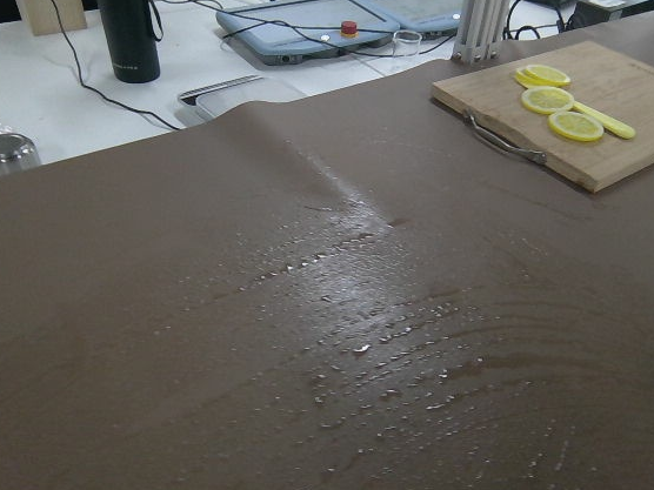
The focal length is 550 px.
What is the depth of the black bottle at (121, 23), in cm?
79.1
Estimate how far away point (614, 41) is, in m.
0.870
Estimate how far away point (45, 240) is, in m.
0.433
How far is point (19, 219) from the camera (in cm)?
44.8
